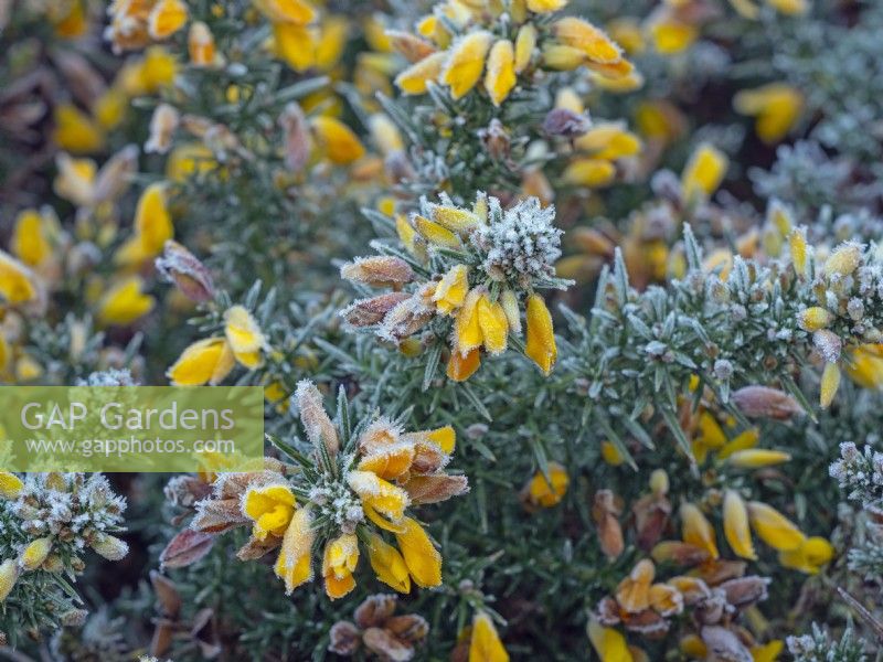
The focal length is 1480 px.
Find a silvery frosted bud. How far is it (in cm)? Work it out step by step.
Pixel: (765, 403)
Opposite edges: (731, 396), (801, 409)
Size in the image = sqrt((801 - 731)**2 + (409 - 396)**2) = 71 px
True size ~ 1.6 cm
Distance = focal length * true size / size in the image = 1480 * 1.6 / 71 = 33.4 cm
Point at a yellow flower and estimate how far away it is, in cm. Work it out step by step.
Pixel: (296, 551)
Opposite edges: (289, 594), (304, 508)
Size in the image = sqrt((304 - 289)**2 + (594 - 508)**2) = 87 px
True size ~ 1.6 cm
Distance = focal length * true size / size in the image = 1480 * 1.6 / 87 = 27.2 cm
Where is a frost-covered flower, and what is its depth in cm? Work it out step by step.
Pixel: (343, 500)
Opposite edges: (193, 522), (467, 482)
Size in the image = sqrt((467 - 193)**2 + (522 - 482)**2) = 277 px
True size ~ 5.3 cm
Distance = focal length * true size / size in the image = 1480 * 5.3 / 277 = 28.3 cm
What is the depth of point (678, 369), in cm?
31.3
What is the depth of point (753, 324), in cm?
30.7
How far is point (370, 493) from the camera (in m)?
0.274
